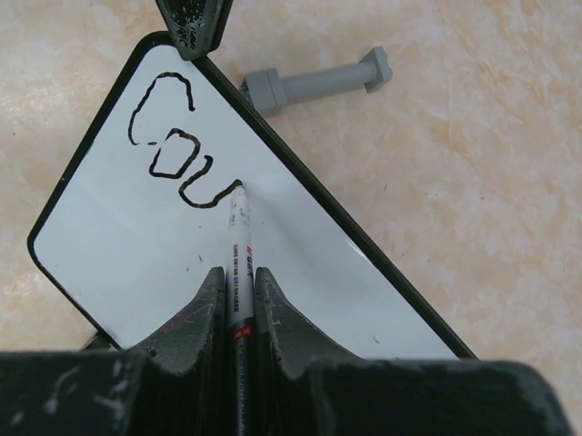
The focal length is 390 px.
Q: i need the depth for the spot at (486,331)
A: ~41.1 cm.
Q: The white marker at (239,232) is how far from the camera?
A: ~15.2 cm.
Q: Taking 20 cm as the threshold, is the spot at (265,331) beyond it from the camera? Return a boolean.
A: False
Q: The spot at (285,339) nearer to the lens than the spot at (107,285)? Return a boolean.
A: True
